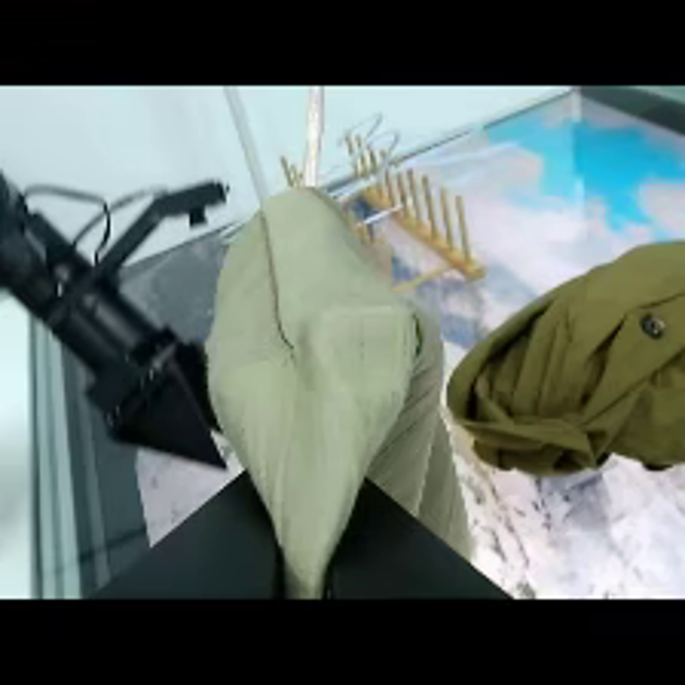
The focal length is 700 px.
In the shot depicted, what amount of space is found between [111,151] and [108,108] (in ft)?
0.212

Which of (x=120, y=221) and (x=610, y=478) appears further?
(x=120, y=221)

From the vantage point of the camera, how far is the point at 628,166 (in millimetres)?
1018

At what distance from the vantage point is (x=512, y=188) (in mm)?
1053

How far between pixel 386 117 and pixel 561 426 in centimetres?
78.5

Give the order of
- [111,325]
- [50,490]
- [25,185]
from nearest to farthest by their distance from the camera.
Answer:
[111,325] → [50,490] → [25,185]

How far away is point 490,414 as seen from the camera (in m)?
0.659

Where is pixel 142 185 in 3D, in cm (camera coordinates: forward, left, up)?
(115.2, 25.3, 32.1)

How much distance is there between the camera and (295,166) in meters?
1.198

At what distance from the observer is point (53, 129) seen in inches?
42.11

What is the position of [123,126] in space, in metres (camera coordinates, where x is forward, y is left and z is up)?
(1.095, 0.269, 0.396)

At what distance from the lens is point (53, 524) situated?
744 millimetres

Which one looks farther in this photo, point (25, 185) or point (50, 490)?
point (25, 185)

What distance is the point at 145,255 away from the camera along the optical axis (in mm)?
1196

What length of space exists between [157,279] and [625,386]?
740mm

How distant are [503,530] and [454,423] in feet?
0.455

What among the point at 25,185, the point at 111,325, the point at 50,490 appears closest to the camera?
the point at 111,325

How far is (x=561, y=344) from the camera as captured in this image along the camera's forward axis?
66.3 cm

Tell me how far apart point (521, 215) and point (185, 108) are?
1.783 ft

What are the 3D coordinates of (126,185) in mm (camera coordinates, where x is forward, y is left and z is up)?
(1145, 276, 319)

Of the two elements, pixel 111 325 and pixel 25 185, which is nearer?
pixel 111 325

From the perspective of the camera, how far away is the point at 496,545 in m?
0.586

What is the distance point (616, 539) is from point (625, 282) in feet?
0.809
